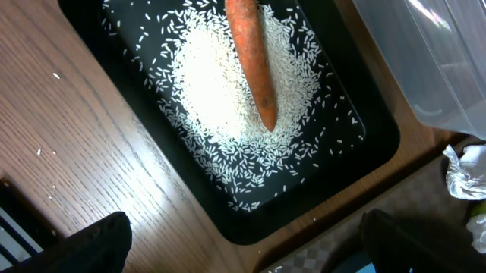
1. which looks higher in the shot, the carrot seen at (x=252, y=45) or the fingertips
The carrot seen at (x=252, y=45) is higher in the shot.
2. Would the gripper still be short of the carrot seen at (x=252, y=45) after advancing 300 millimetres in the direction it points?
No
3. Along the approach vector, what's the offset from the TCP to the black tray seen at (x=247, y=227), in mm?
Something like 114 millimetres.
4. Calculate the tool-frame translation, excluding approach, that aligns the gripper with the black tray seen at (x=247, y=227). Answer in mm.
Move 3 millimetres to the right and 121 millimetres down.
